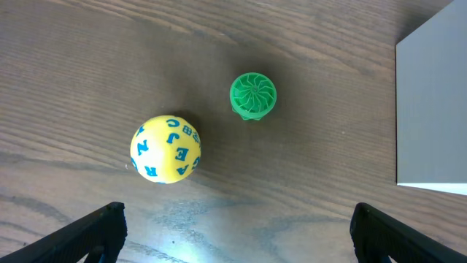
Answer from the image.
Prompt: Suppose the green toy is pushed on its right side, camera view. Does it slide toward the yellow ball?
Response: Yes.

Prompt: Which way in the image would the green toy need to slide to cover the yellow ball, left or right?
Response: Left.

